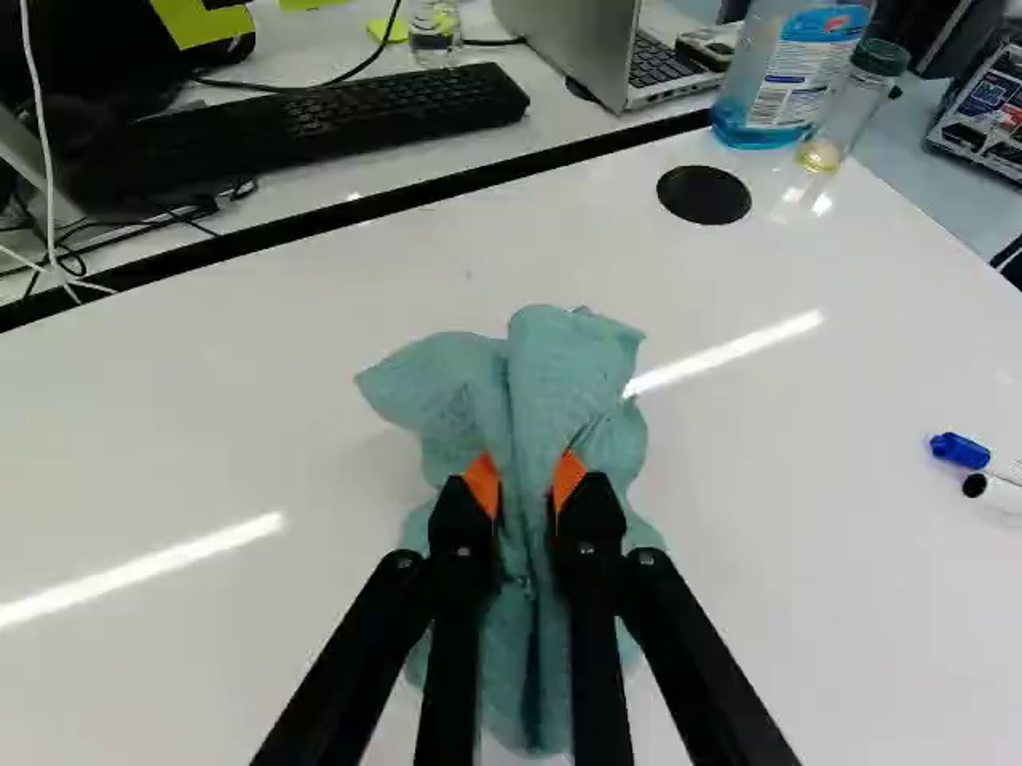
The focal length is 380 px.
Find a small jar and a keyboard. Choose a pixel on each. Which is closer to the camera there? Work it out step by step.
Small jar: pixel (879, 59), depth: about 30.3 cm
Keyboard: pixel (203, 150), depth: about 34.8 cm
Depths: 30.3 < 34.8
Closer to the camera: small jar
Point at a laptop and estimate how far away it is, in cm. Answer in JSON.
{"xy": [594, 40], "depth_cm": 39.5}
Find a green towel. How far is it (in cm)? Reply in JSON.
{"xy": [522, 394], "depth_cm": 13.8}
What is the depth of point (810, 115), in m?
0.380
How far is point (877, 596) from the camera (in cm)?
21.2
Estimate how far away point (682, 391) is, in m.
0.275
